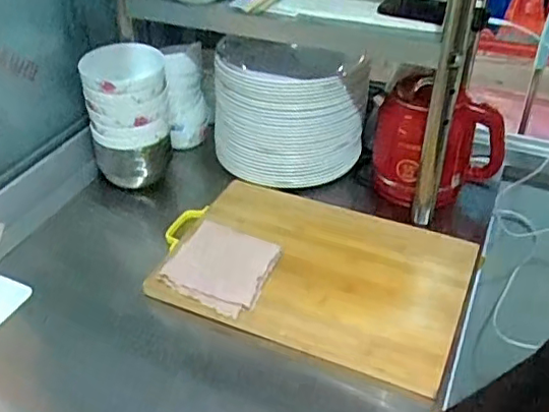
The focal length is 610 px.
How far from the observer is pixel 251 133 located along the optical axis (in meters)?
1.154

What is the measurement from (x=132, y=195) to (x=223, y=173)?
189 mm

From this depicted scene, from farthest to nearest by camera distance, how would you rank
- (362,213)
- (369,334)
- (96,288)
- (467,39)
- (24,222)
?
(96,288), (24,222), (362,213), (467,39), (369,334)

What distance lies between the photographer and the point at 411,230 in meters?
0.994

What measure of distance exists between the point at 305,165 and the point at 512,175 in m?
0.466

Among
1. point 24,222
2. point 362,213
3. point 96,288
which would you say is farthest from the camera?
point 96,288

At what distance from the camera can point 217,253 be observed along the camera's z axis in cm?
94.6

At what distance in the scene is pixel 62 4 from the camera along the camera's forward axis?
1080 millimetres

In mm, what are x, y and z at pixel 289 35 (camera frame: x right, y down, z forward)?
(27, -313, 1118)

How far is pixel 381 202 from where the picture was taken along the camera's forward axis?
1.126 m

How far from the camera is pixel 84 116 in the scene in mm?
1129

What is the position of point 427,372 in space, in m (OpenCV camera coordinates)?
(0.191, 0.209, 0.785)

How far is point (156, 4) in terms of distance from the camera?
4.001 feet

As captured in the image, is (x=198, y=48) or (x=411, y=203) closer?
(x=411, y=203)

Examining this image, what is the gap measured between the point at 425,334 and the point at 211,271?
312 millimetres

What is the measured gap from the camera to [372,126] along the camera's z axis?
1.248 meters

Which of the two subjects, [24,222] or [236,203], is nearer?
[236,203]

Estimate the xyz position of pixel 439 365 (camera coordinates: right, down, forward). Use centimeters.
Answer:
(20.7, 20.0, 78.8)

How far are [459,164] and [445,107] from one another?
16.7 centimetres

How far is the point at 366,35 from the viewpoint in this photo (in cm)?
106.8

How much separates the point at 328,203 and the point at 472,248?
26.5 cm

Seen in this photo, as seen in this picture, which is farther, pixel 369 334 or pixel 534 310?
pixel 534 310

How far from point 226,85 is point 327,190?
284mm
